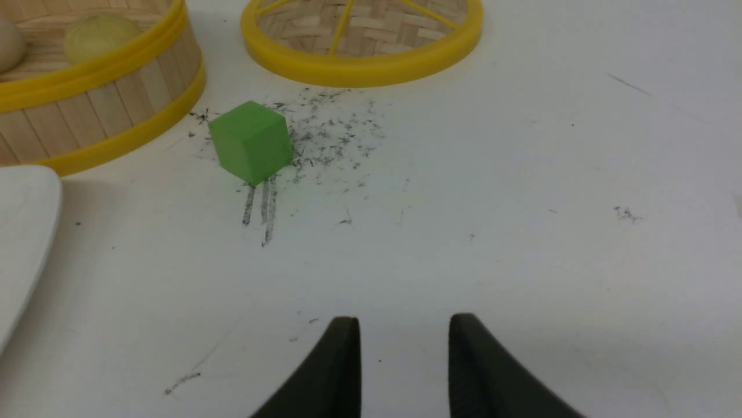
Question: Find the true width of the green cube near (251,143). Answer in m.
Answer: roughly 0.052 m

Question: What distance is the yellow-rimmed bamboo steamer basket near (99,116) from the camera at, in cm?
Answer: roughly 33.6 cm

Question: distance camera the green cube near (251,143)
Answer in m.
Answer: roughly 0.313 m

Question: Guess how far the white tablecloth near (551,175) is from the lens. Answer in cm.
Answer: roughly 32.9 cm

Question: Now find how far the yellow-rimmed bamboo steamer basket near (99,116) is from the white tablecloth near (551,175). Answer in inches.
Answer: roughly 11.3 in

